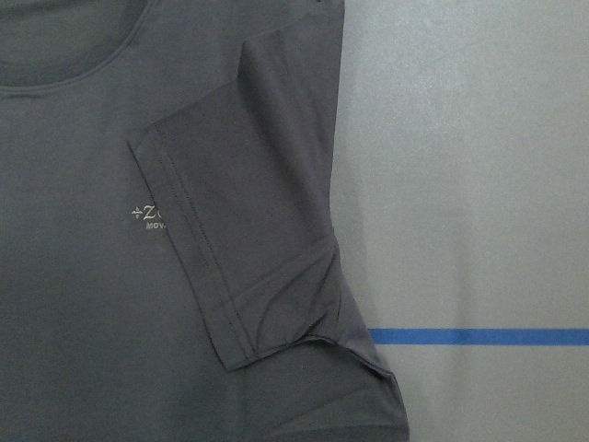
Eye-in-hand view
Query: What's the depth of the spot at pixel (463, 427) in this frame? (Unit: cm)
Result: 25.7 centimeters
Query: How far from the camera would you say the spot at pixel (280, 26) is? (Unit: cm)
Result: 29.8 centimeters
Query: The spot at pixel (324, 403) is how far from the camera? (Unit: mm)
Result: 266 millimeters
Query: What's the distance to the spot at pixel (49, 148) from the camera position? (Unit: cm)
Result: 30.7 centimeters
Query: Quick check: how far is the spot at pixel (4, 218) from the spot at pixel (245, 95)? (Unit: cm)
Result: 19.4 centimeters
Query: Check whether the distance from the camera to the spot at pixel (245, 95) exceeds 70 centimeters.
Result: No
